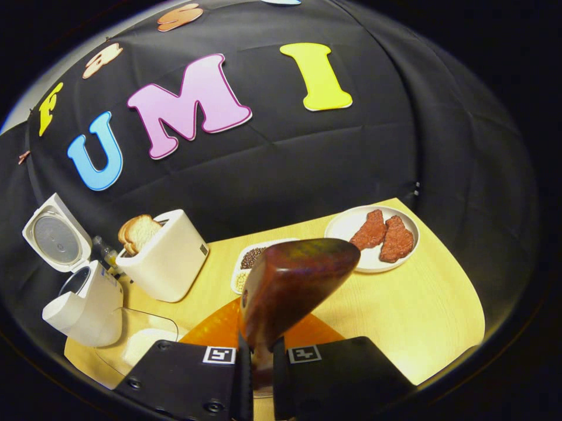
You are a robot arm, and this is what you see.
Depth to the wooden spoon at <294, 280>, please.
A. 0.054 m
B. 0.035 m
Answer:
A.
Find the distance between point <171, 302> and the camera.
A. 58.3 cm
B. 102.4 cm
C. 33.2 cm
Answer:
C.
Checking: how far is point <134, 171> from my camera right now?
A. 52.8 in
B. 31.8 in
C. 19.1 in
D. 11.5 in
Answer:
C.
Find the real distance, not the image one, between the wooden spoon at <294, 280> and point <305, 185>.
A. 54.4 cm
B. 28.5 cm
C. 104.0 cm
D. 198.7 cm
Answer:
A.
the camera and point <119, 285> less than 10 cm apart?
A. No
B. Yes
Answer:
A.
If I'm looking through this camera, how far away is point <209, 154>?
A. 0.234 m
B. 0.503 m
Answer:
B.
